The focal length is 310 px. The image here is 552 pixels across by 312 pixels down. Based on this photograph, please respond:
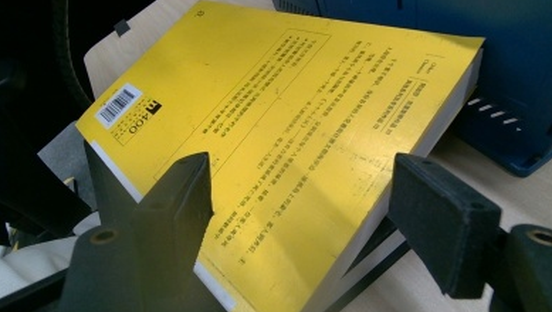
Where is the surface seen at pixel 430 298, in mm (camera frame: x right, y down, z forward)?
(69, 63, 137)

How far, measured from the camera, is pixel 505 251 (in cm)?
6.5

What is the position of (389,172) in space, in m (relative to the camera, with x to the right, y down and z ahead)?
(0.042, 0.006, 0.114)

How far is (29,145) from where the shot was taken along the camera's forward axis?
414mm

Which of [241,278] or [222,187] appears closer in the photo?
[241,278]

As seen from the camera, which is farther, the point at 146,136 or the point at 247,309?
the point at 146,136

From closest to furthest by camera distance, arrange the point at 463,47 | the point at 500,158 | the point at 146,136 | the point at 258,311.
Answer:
the point at 258,311 < the point at 463,47 < the point at 500,158 < the point at 146,136

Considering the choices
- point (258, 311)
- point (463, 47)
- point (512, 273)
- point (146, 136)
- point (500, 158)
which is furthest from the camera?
point (146, 136)

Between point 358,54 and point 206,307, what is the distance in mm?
150

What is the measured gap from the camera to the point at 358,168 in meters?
0.12

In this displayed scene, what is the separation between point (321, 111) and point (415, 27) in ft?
0.23

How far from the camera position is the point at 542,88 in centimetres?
12.1

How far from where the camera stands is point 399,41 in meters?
0.15

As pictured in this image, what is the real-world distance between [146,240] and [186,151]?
10.5 centimetres

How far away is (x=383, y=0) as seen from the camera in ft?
0.54

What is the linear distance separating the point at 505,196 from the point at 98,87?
1.351 ft

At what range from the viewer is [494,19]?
119 mm

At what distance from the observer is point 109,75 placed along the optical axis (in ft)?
1.24

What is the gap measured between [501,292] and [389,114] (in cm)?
8.0

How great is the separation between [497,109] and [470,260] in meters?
0.11

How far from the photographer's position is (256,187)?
137mm

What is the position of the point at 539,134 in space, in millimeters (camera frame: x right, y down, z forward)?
(117, -10, 136)

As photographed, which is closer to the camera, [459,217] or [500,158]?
[459,217]
